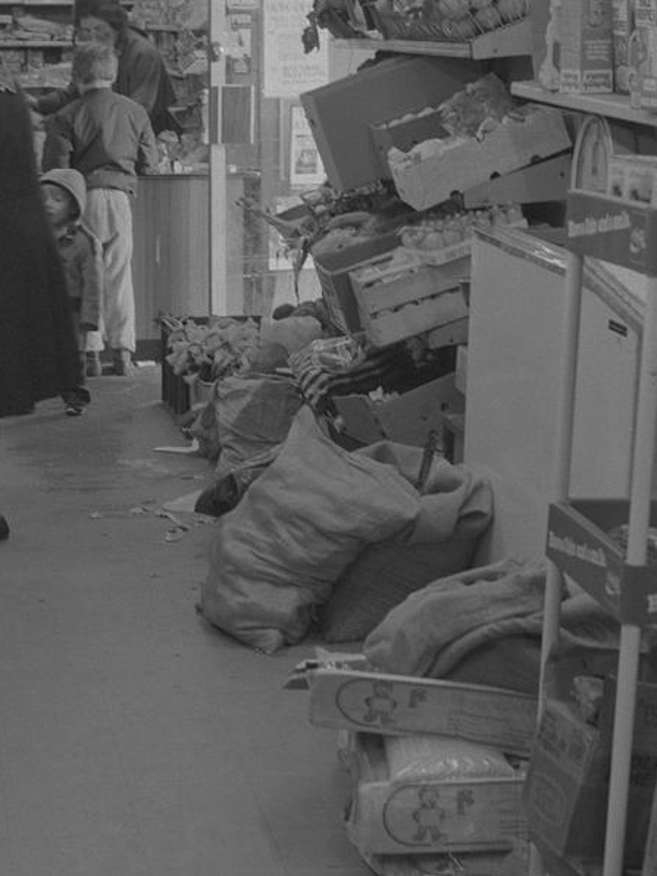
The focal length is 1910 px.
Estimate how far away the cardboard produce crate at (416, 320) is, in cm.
652.3
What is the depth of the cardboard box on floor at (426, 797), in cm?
424.2
